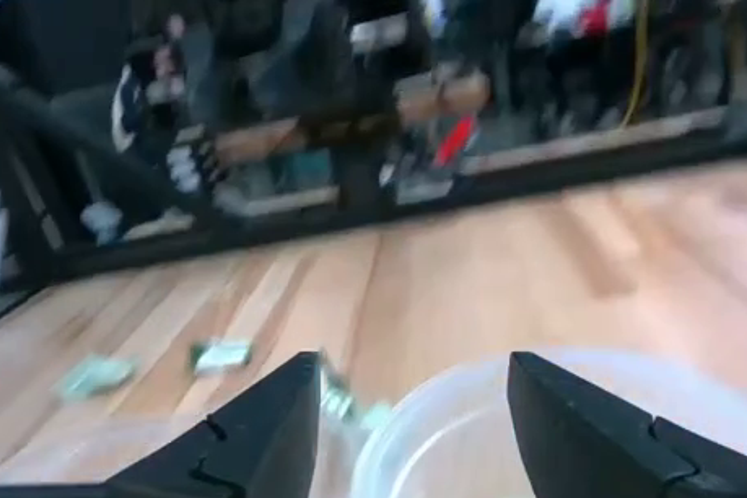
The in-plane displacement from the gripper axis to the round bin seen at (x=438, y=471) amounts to 9 mm to the right and 54 mm down.
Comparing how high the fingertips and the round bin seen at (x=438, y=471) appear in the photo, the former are higher.
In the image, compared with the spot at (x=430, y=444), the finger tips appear higher.
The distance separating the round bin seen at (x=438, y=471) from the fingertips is 66 mm.
